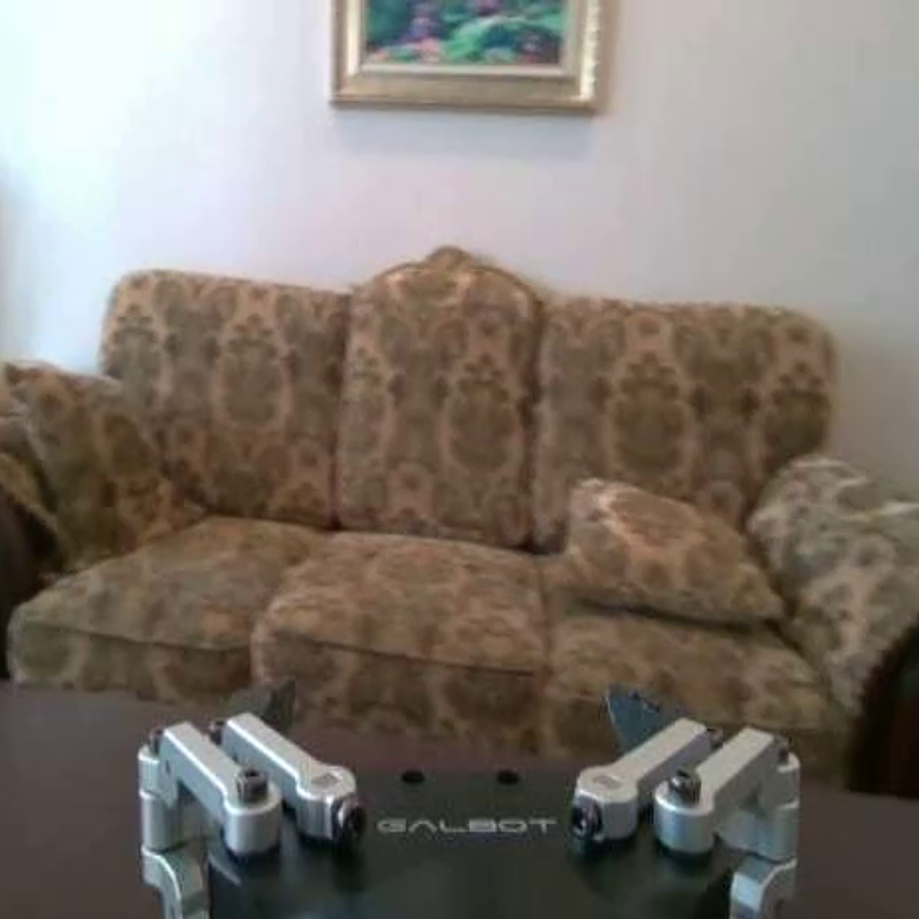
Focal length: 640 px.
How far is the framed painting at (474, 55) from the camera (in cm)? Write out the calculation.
Real size ≈ 78.3 cm
Opposite edges: (333, 55), (599, 55)
Apparent size = 599 - 333 = 266 px
Distance = focal length * real size / apparent size = 640 * 78.3 / 266 = 188.4 cm
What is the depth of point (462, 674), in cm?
115.1
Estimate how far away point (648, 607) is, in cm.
128.3
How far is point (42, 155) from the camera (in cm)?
212.3
